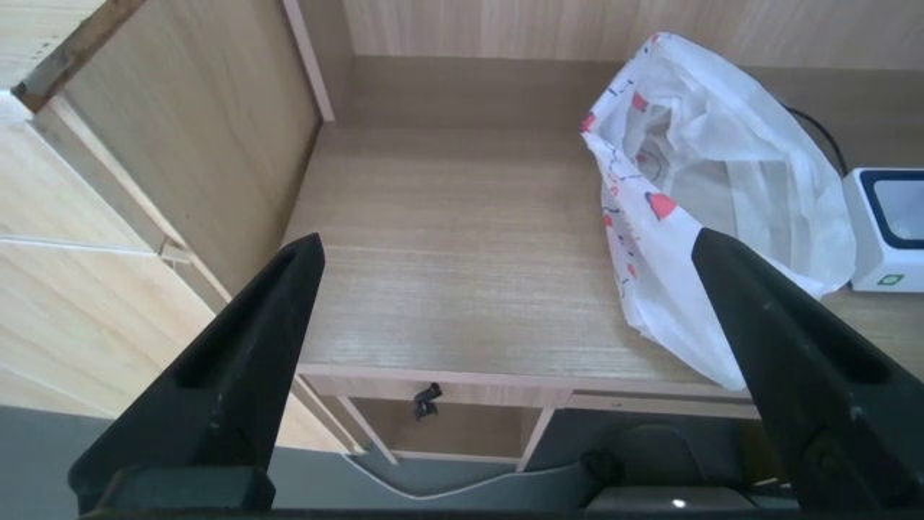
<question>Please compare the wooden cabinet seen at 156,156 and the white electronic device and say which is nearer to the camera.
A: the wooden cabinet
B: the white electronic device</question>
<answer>A</answer>
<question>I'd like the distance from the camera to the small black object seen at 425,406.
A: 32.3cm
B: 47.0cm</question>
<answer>B</answer>
